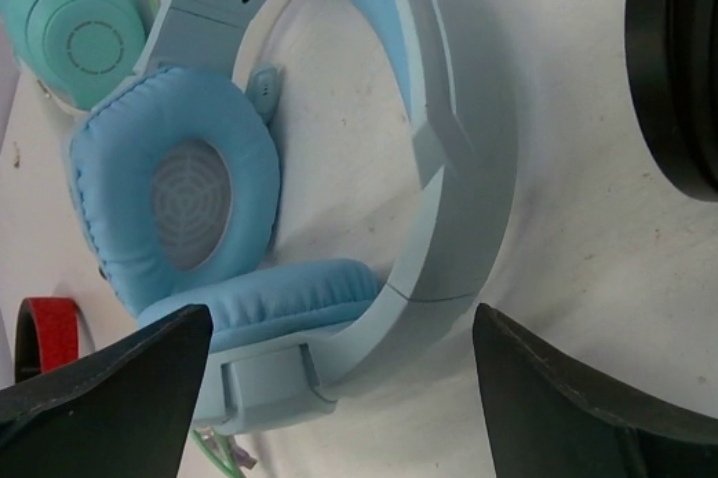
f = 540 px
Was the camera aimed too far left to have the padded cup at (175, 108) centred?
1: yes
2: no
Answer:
2
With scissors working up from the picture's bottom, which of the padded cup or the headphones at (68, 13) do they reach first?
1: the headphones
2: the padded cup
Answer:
2
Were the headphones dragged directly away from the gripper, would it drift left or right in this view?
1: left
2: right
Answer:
1
